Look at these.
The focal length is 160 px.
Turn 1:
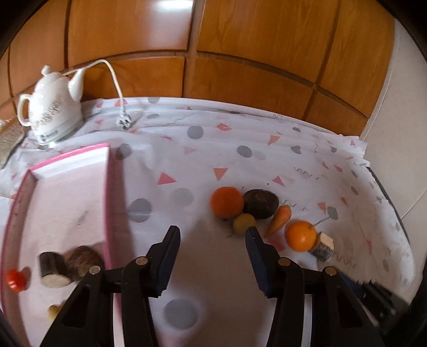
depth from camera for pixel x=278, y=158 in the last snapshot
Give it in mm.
approximately 307 mm
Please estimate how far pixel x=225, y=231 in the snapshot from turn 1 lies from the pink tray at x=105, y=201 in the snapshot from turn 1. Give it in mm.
approximately 135 mm
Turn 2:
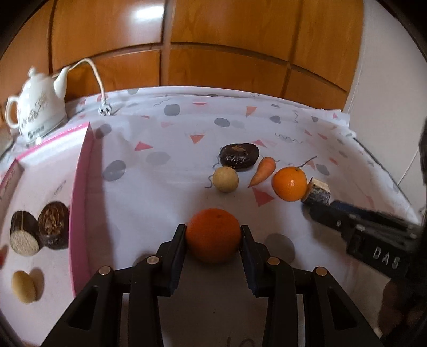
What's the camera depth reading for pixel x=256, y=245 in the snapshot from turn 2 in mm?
approximately 92 mm
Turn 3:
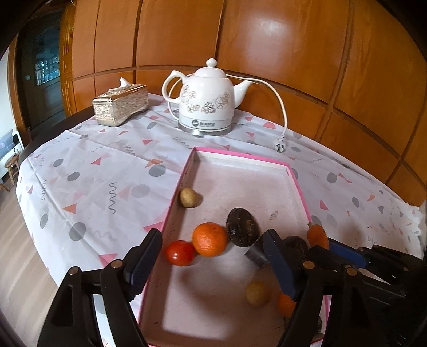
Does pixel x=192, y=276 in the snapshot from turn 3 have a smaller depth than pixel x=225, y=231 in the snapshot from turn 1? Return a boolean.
true
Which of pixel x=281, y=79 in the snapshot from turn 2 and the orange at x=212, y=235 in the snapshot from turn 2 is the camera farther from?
pixel x=281, y=79 in the snapshot from turn 2
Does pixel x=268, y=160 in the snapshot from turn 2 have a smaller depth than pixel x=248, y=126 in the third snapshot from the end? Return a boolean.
true
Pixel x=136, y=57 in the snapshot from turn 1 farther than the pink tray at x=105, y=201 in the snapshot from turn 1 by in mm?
approximately 142 mm
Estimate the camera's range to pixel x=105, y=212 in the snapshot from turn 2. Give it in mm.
approximately 122 mm
